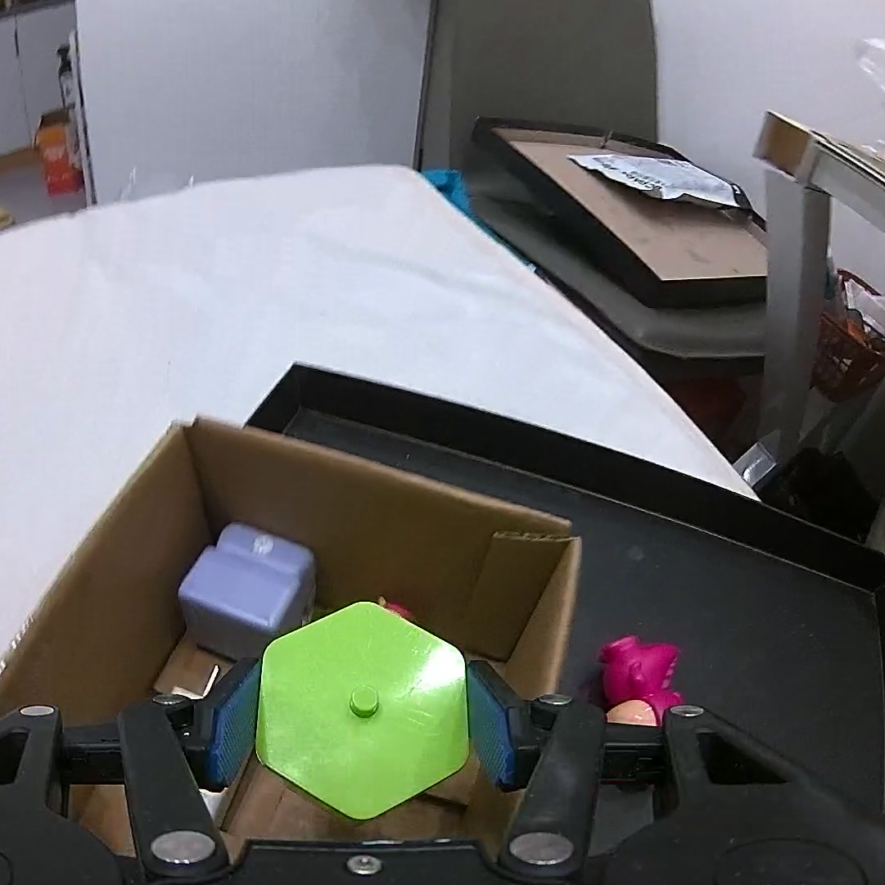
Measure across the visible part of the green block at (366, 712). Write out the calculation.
Actual span ≈ 4.9 cm
Edges: (263, 656), (462, 765)
Apparent span = √((462 - 263)² + (765 - 656)²) = 227 px
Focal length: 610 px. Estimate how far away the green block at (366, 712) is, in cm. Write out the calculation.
Distance = focal length · actual span / apparent span = 610 · 4.9 / 227 = 13.2 cm
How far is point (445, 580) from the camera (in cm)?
22.1
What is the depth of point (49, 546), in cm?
28.4
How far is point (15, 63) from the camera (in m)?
1.585
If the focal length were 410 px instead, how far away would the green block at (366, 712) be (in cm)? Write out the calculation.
Distance = focal length · actual span / apparent span = 410 · 4.9 / 227 = 8.9 cm
